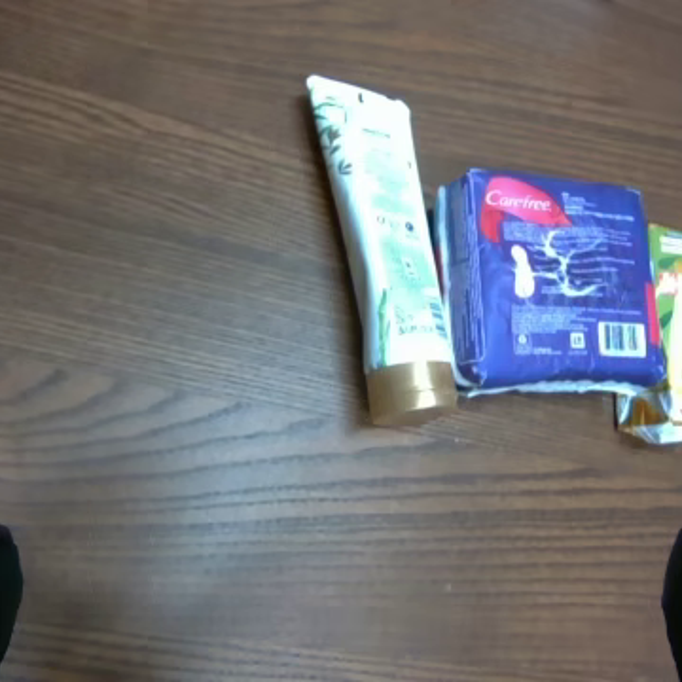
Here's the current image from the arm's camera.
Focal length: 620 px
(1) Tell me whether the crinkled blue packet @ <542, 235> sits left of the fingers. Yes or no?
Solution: No
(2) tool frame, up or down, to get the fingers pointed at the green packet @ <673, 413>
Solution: Down
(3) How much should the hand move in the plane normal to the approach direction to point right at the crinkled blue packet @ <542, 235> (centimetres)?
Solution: 11.9 centimetres to the right and 2.6 centimetres down
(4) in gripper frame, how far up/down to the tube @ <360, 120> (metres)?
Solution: 0.030 metres up
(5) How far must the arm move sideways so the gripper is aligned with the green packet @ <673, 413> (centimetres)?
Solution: 20.4 centimetres to the right
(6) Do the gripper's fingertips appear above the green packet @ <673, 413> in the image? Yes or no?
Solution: No
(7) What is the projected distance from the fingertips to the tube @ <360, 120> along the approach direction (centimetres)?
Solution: Approximately 31.7 centimetres
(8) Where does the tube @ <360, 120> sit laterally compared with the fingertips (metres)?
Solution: 0.017 metres to the right
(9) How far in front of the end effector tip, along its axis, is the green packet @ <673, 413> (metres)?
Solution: Approximately 0.241 metres
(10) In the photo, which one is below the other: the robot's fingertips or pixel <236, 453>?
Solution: The robot's fingertips
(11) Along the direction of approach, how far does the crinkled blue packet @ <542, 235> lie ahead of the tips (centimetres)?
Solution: Approximately 26.9 centimetres
